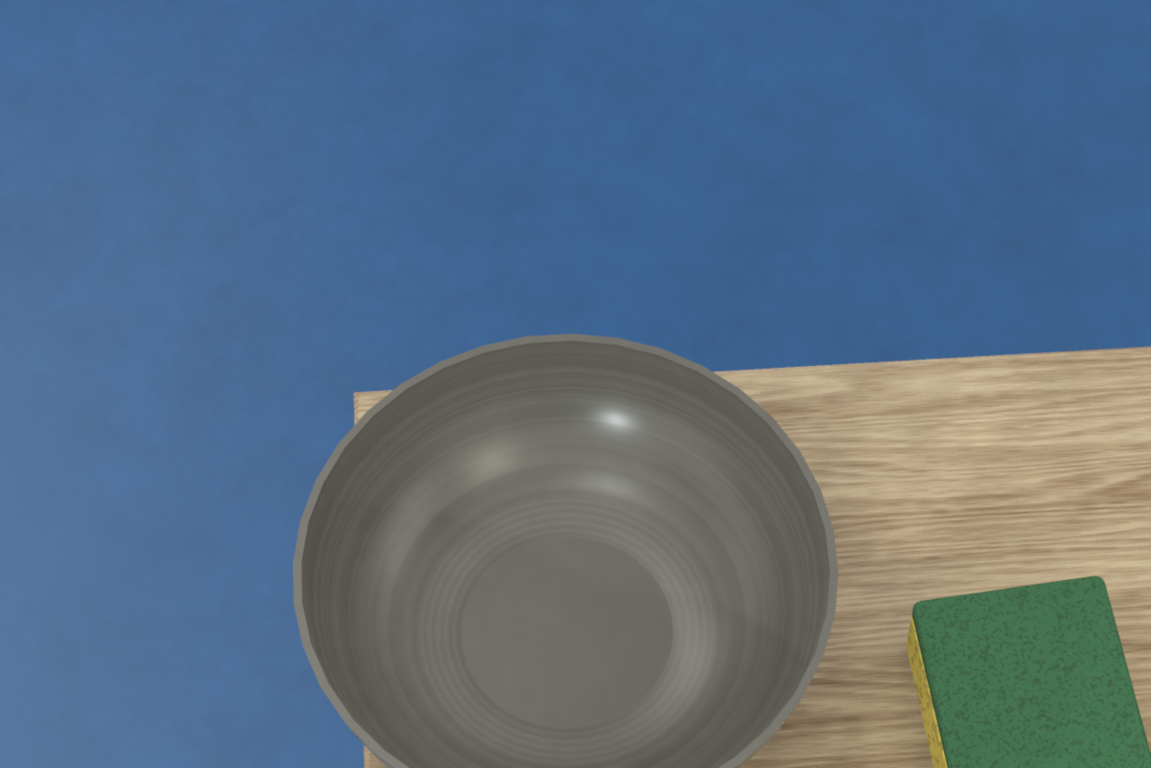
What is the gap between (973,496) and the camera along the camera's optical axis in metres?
1.189

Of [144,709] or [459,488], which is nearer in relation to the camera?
[459,488]

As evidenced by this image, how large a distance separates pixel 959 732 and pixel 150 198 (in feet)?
3.789

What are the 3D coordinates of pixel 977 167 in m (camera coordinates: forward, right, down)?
(2.150, 0.277, -0.149)

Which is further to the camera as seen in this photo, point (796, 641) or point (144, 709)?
point (144, 709)

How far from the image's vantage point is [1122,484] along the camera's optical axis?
1.191 meters

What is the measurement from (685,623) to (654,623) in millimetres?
12

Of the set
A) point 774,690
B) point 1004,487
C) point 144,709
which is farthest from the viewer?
point 144,709

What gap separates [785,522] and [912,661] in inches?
2.71

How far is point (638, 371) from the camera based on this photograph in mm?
1166

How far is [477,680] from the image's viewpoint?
45.15 inches

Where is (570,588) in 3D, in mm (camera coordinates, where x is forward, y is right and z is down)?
(1165, -2, 76)

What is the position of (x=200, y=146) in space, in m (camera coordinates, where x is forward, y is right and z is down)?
(2.167, -0.260, -0.165)

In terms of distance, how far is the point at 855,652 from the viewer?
115.7 centimetres

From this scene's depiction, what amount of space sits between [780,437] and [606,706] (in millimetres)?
117

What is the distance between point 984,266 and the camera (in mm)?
2109

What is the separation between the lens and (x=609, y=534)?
3.859 feet

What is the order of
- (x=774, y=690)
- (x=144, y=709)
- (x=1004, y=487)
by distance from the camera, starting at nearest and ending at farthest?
(x=774, y=690), (x=1004, y=487), (x=144, y=709)

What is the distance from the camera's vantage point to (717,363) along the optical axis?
6.802 ft

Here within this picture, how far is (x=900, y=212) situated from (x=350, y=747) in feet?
1.756

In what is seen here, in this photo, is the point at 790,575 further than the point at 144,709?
No

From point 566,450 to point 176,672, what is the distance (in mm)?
834

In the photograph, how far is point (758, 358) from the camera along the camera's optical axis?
207.5cm
